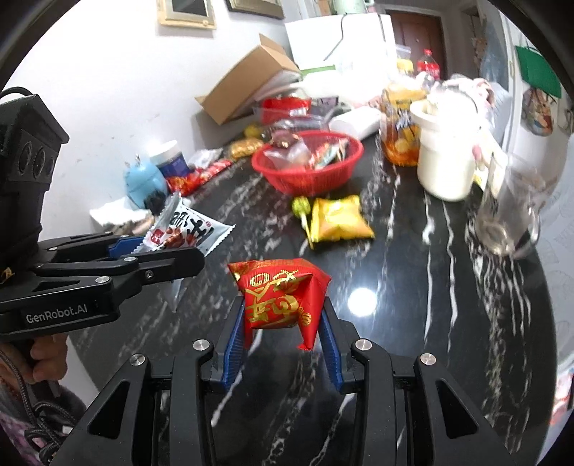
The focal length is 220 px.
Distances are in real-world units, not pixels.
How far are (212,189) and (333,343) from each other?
0.413 m

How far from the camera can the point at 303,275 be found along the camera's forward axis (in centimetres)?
10.3

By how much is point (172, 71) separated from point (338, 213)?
1.935 feet

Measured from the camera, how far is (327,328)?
0.293ft

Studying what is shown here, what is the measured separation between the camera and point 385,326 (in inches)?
6.90

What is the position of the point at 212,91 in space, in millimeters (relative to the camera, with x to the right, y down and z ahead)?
(-178, -391, 444)

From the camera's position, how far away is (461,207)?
0.822 ft

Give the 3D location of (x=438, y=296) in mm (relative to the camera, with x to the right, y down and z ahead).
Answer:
(158, 53, 178)

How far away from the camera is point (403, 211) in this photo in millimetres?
271

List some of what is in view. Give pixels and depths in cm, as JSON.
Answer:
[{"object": "white packet", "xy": [187, 231], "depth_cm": 13.8}, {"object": "red packet", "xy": [280, 293], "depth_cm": 10.3}]

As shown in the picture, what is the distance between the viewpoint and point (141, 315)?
239mm

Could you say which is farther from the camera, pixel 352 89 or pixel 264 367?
pixel 352 89

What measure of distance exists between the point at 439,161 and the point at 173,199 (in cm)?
31.5

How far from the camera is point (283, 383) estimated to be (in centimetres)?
16.1

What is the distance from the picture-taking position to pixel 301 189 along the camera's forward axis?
31.1 cm

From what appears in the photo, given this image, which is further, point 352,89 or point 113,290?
point 352,89

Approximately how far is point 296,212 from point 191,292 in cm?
16.9

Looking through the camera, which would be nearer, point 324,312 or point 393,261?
point 324,312
